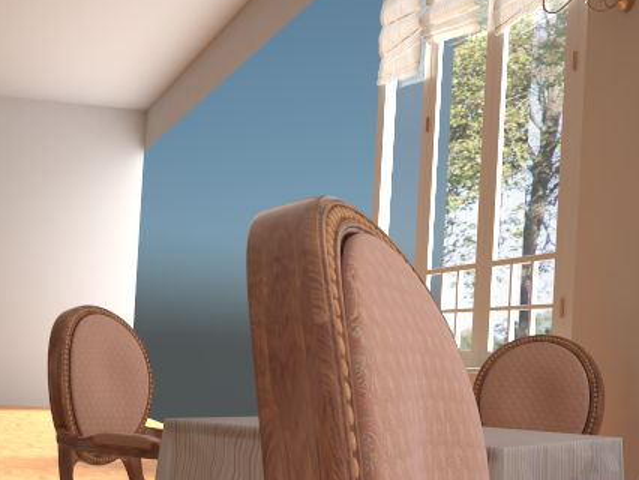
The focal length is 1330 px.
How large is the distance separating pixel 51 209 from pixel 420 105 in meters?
11.0

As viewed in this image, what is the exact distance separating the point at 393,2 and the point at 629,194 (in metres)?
3.91

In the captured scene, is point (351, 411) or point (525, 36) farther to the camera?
point (525, 36)

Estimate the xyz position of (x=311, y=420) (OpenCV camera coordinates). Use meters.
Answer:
(0.00, 0.09, 0.69)

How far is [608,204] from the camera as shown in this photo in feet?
13.1

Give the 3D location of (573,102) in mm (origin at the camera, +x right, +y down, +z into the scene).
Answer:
(1024, -550, 5412)

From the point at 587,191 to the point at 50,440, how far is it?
26.3 feet

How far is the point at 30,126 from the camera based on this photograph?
1741 centimetres

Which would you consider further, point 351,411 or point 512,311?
point 512,311

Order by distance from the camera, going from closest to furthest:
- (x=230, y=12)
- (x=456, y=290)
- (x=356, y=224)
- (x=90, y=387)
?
(x=356, y=224), (x=90, y=387), (x=456, y=290), (x=230, y=12)

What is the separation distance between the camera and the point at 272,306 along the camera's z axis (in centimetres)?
73

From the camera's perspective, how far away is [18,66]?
15.5 m

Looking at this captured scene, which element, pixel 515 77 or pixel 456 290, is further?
pixel 456 290

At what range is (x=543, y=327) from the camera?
551cm

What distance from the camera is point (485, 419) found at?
381 cm

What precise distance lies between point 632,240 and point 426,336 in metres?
3.08

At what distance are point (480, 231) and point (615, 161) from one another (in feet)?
7.37

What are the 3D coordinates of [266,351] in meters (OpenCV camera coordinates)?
(-0.03, 0.06, 0.71)

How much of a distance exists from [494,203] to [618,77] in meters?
2.11

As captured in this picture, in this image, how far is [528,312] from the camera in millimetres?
5641

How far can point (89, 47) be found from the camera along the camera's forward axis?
46.9 feet

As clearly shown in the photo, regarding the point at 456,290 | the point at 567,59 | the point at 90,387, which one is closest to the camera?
the point at 90,387

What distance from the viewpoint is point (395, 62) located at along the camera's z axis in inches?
293
